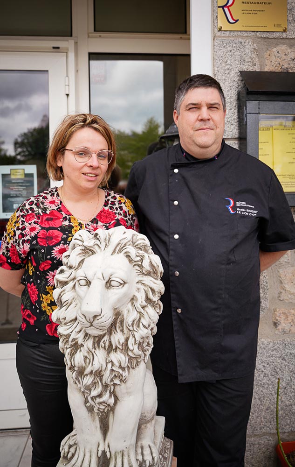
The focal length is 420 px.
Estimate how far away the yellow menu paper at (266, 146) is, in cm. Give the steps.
Edges: (266, 125), (266, 165)
Actual size ≈ 21.2 cm
Size in pixels = 165 − 125 = 40 px
Depth = focal length × actual size / size in pixels = 420 × 21.2 / 40 = 222.6 cm
